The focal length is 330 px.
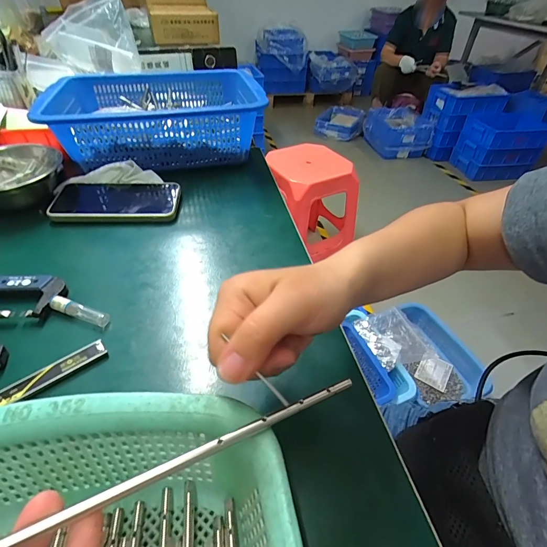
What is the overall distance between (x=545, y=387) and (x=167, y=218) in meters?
0.399

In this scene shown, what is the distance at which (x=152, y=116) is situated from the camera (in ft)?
1.418

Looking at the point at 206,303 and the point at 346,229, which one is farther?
the point at 346,229

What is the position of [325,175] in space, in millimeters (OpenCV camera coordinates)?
(194, -367, 1239)

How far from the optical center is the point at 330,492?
20.9 cm

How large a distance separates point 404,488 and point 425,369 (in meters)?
0.998

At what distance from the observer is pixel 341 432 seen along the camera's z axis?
23.0cm

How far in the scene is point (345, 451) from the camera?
22.4 cm

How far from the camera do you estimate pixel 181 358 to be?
10.92 inches

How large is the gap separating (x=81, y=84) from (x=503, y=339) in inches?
62.78

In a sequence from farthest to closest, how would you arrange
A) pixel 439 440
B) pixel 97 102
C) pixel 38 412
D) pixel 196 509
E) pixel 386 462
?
pixel 97 102 > pixel 439 440 > pixel 386 462 > pixel 196 509 > pixel 38 412

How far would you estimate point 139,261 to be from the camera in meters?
0.369

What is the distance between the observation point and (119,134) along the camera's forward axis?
0.446 meters

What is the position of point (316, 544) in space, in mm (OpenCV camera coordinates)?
(25, 158, 192)

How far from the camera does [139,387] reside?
0.846 feet

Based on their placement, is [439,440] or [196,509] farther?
[439,440]

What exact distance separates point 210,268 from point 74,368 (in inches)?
6.08

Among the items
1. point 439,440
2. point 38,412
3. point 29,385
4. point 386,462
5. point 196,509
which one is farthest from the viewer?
point 439,440

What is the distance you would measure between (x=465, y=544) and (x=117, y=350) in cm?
31.4

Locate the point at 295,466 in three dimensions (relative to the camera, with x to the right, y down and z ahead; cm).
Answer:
(1.4, 12.6, 21.6)

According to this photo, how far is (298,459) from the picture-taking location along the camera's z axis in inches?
8.61

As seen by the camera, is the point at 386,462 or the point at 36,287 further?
the point at 36,287

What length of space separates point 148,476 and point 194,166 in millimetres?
458
